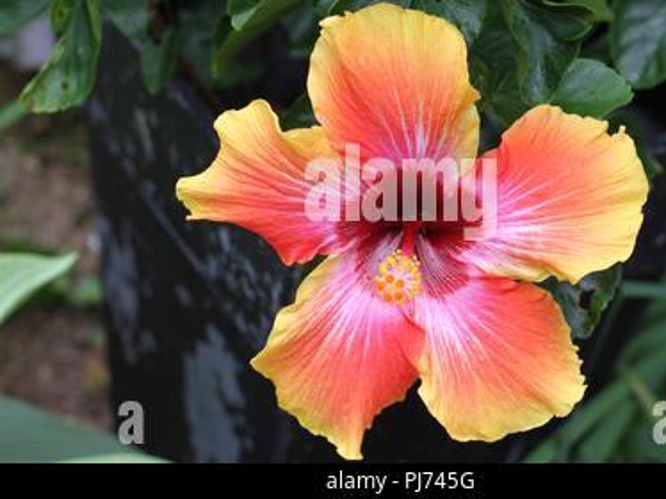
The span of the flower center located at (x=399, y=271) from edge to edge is 1.2 cm.
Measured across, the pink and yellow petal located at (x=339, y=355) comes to 5.8 cm.
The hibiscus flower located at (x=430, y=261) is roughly 12.8 cm across.
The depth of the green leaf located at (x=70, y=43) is 63.6 cm.
